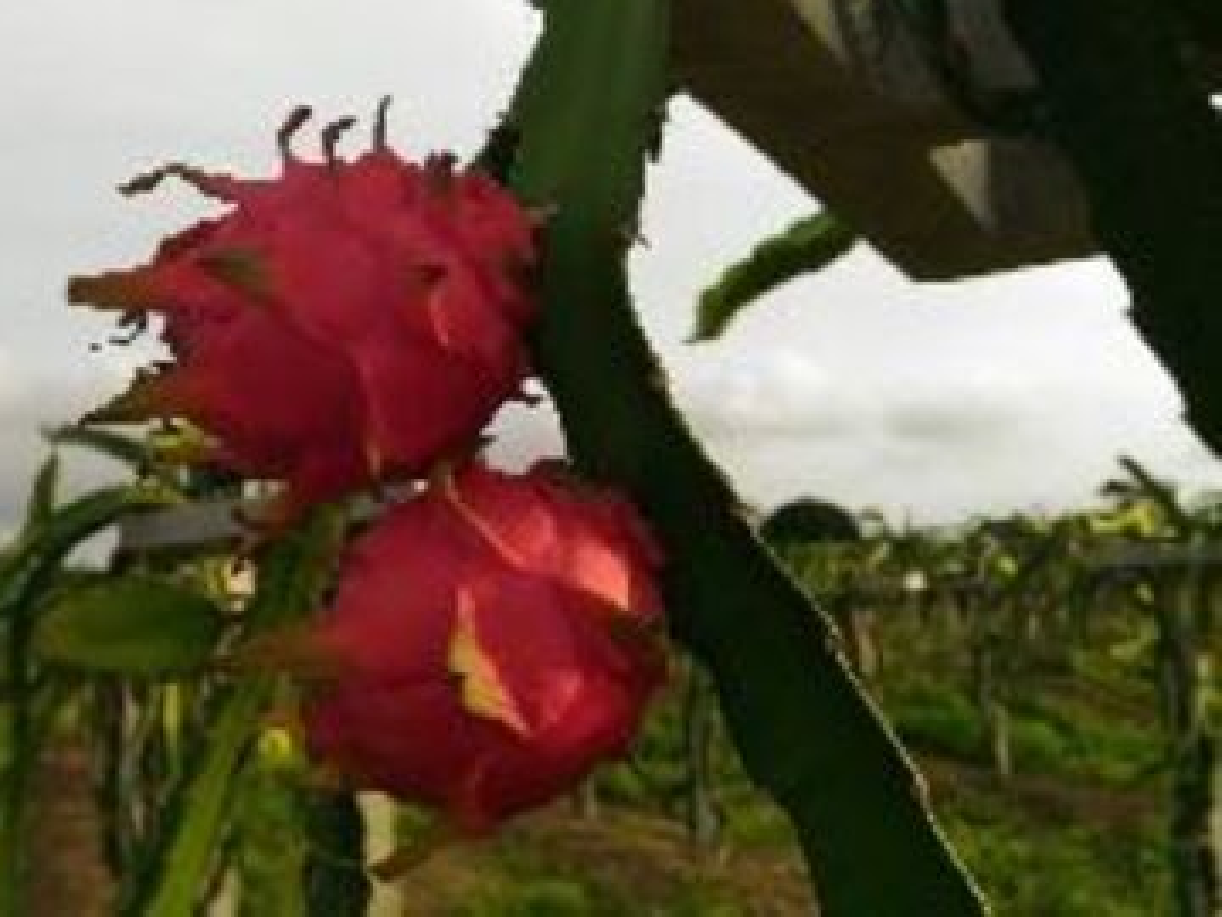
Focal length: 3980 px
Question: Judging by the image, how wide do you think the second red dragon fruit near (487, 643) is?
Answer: 9.4 cm

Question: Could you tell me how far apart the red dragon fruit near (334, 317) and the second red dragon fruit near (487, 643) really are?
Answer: 8.9 cm

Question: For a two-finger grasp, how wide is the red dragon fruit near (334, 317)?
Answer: 9.3 cm

